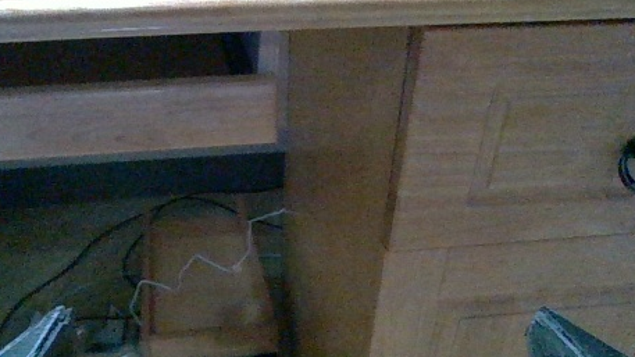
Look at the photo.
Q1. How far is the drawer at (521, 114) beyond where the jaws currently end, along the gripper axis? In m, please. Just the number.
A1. 0.323

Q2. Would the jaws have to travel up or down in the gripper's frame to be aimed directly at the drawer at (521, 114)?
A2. down

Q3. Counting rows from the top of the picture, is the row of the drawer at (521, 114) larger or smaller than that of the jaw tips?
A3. smaller

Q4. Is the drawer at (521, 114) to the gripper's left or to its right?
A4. right

